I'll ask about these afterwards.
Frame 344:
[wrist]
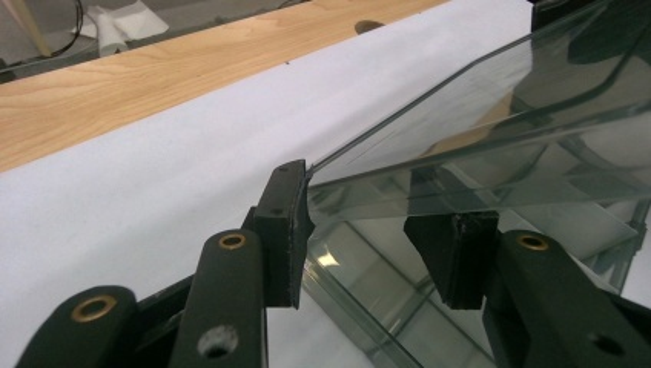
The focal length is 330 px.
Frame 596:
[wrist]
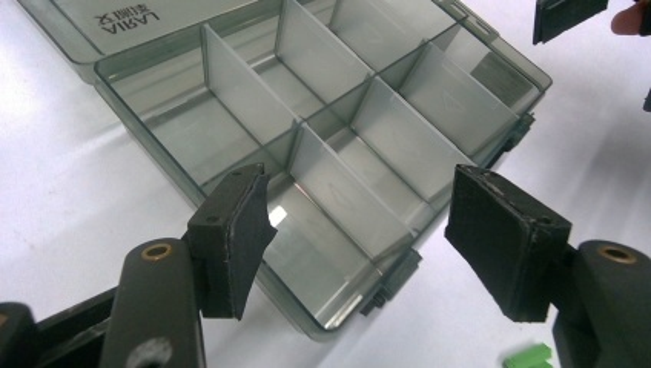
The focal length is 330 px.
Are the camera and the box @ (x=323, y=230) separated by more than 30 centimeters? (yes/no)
No
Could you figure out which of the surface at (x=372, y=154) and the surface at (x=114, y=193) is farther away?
The surface at (x=372, y=154)
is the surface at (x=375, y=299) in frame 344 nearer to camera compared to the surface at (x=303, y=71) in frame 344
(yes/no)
Yes
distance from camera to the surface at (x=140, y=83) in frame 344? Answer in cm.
~26.2 centimeters
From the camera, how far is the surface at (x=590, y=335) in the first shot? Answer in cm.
~4.9 centimeters
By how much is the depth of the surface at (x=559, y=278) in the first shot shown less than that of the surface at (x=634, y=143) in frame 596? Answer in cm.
19.4 centimeters
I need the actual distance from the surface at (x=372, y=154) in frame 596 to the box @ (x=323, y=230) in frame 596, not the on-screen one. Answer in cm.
~5.5 centimeters
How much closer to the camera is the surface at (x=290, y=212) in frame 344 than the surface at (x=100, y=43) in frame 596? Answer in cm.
9.0 centimeters
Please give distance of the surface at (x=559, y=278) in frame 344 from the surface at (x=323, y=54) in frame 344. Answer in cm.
~27.2 centimeters
